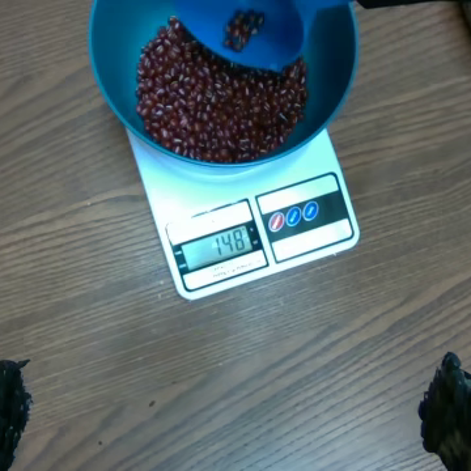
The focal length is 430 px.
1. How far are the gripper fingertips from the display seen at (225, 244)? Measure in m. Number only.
0.240
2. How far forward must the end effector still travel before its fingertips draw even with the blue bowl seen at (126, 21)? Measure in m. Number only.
0.256
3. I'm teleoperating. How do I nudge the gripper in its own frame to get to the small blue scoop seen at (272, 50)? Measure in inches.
1.1 to the right, 2.3 up and 9.9 forward
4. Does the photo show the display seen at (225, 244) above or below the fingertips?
above
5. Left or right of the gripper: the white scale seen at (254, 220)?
right
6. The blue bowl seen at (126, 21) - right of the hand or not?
no
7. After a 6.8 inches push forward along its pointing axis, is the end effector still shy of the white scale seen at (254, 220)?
yes
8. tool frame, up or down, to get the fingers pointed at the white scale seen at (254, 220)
down
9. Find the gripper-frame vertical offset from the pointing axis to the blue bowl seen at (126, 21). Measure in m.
0.077 up
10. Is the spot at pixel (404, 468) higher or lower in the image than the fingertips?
lower
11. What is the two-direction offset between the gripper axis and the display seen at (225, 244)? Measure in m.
0.006 to the left and 0.080 down
